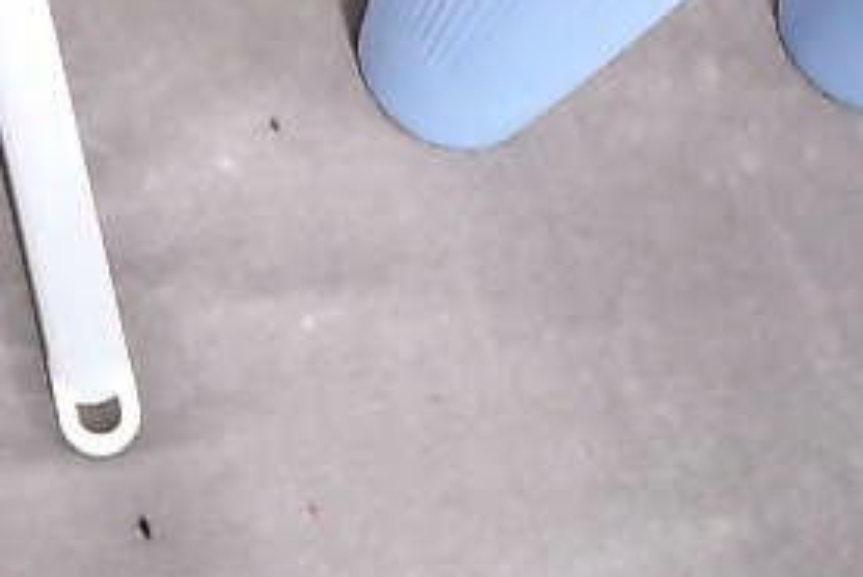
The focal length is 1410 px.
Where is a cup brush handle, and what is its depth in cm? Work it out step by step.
Pixel: (95, 394)
Edge pixels: (0, 147), (76, 130)
Span in the image = √((76 − 0)² + (147 − 130)²) = 78 px
Actual span ≈ 1.9 cm
Distance = focal length × actual span / span in the image = 1410 × 1.9 / 78 = 34.3 cm
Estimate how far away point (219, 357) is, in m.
0.359
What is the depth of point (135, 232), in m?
0.365
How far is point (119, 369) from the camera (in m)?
0.342
